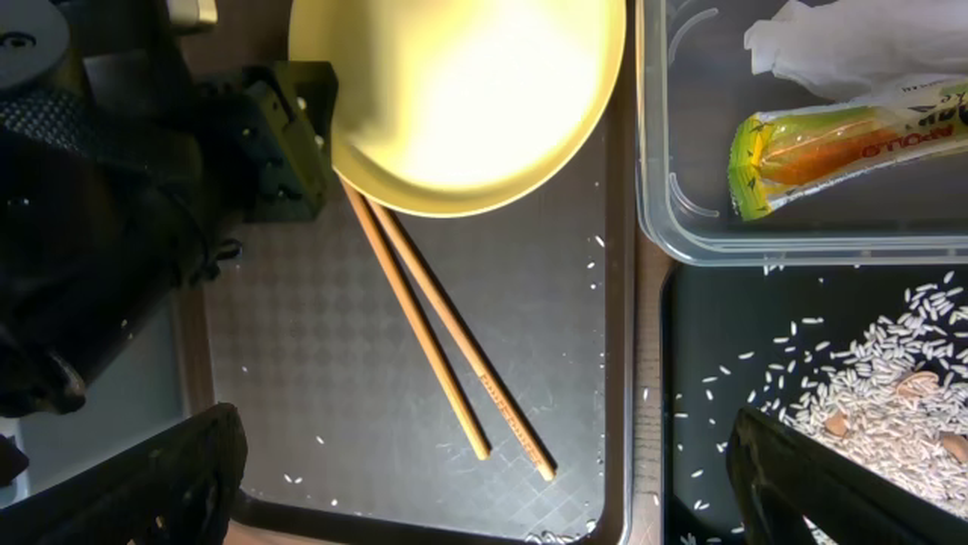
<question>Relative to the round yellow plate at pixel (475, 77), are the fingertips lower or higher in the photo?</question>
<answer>In the photo, the fingertips appear lower than the round yellow plate at pixel (475, 77).</answer>
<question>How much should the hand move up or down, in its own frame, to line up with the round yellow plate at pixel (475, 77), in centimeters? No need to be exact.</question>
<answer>Shift 6 centimeters up.</answer>
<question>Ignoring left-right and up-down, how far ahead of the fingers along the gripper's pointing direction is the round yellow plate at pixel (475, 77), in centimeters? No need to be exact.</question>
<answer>The round yellow plate at pixel (475, 77): 22 centimeters.</answer>
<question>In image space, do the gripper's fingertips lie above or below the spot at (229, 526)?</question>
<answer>The gripper's fingertips appear above the spot at (229, 526) in the image.</answer>
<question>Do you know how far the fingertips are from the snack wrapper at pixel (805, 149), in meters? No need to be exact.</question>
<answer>About 0.21 meters straight-line.</answer>
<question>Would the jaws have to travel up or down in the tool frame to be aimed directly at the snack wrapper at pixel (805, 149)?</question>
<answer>The gripper should go up.</answer>
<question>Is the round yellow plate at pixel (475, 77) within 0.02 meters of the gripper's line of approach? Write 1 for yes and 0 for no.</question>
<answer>0</answer>
